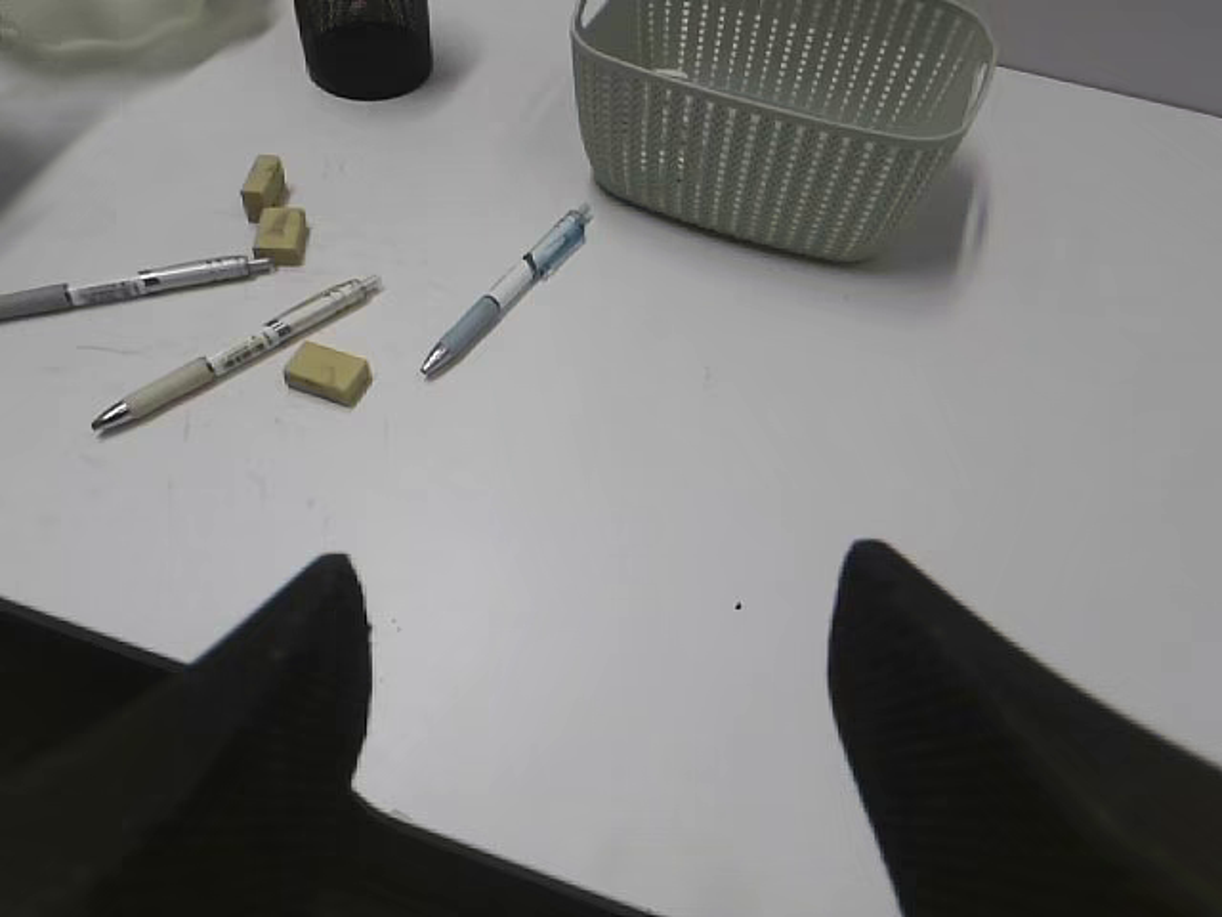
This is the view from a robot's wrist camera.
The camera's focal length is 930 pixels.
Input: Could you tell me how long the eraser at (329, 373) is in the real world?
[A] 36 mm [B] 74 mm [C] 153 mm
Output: [A]
